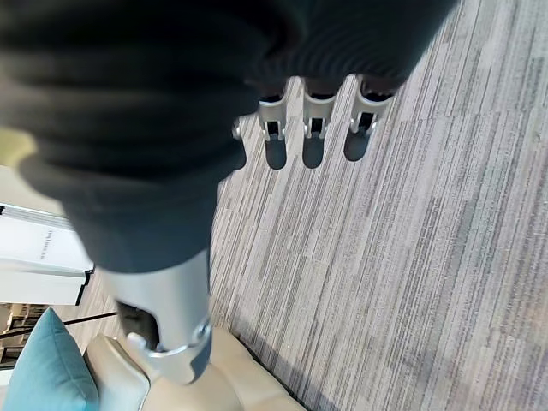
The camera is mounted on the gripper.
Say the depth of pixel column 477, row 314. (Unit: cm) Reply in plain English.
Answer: Estimated at 52.0 centimetres.
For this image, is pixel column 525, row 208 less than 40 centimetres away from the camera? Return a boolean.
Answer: False
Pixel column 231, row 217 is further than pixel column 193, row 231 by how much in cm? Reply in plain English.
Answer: Just about 105.3 centimetres.
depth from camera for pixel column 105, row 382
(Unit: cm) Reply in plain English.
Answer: It's about 66.3 centimetres away.
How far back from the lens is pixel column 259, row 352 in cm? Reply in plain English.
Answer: It's about 87.3 centimetres away.
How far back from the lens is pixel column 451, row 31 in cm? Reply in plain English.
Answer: 65.9 centimetres or so.
